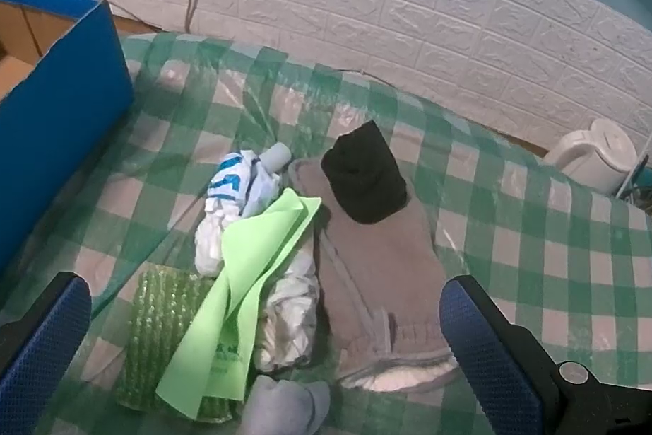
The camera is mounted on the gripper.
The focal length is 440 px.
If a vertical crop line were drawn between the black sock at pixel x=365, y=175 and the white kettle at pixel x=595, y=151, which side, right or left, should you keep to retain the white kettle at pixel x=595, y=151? Right.
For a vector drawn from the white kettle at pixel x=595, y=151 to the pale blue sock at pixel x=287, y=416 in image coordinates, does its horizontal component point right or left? Left.
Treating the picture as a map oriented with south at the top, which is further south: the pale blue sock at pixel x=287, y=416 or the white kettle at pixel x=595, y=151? The white kettle.
